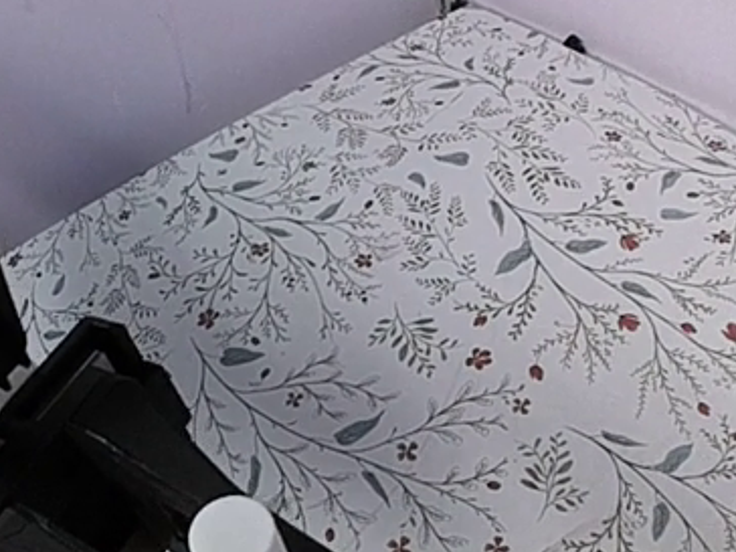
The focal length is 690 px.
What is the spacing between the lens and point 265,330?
1.625ft

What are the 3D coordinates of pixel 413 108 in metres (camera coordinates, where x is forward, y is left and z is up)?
(0.652, -0.046, 0.161)

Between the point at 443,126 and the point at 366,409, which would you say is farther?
the point at 443,126

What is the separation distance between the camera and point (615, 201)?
51.8 centimetres

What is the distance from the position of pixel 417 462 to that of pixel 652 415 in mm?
147

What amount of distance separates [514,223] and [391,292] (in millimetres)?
112

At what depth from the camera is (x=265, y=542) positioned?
0.11 meters

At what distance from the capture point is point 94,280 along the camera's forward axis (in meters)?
0.57

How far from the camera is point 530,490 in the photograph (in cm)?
37.7

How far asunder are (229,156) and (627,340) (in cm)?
41.2

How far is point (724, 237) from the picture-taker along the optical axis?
1.553ft

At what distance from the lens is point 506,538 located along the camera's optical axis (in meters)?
0.36

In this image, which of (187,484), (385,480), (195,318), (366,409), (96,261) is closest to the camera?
(187,484)

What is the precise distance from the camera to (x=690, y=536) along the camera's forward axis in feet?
1.10

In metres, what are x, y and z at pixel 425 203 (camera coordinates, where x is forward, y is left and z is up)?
(0.557, -0.047, 0.059)

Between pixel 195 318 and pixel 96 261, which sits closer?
pixel 195 318

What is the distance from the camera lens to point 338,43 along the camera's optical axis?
0.79 m

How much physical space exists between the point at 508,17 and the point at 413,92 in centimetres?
20.5

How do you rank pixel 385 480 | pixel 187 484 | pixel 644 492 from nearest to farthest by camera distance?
1. pixel 187 484
2. pixel 644 492
3. pixel 385 480

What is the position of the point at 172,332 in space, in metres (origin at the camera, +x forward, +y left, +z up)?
(0.513, 0.149, -0.044)

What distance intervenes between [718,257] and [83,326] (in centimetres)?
43.5

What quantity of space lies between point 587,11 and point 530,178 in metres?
0.24

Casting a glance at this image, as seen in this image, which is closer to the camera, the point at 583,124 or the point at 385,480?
the point at 385,480
